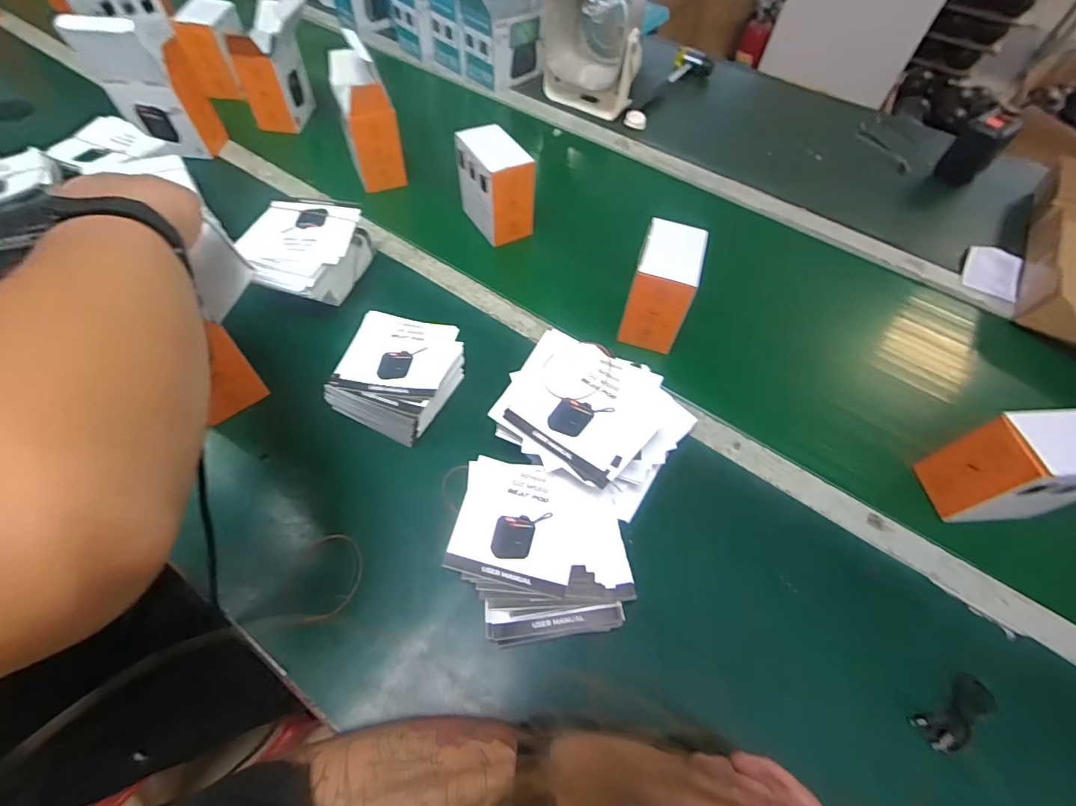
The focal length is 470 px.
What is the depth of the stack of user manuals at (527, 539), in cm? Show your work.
Endpoints: (443, 562), (629, 562)
Real size ≈ 16.3 cm
Apparent size = 629 - 443 = 186 px
Distance from the camera = focal length * real size / apparent size = 470 * 16.3 / 186 = 41.2 cm
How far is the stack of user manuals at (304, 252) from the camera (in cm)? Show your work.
Endpoints: (235, 248), (373, 248)
Real size ≈ 16.4 cm
Apparent size = 373 - 235 = 138 px
Distance from the camera = focal length * real size / apparent size = 470 * 16.4 / 138 = 55.9 cm
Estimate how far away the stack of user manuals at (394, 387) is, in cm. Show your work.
Endpoints: (453, 325), (388, 438)
Real size ≈ 14.1 cm
Apparent size = sqrt((453 - 388)^2 + (438 - 325)^2) = 130 px
Distance from the camera = focal length * real size / apparent size = 470 * 14.1 / 130 = 51.0 cm
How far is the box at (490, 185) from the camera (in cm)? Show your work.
Endpoints: (490, 123), (505, 245)
Real size ≈ 16.7 cm
Apparent size = sqrt((505 - 490)^2 + (245 - 123)^2) = 123 px
Distance from the camera = focal length * real size / apparent size = 470 * 16.7 / 123 = 63.8 cm
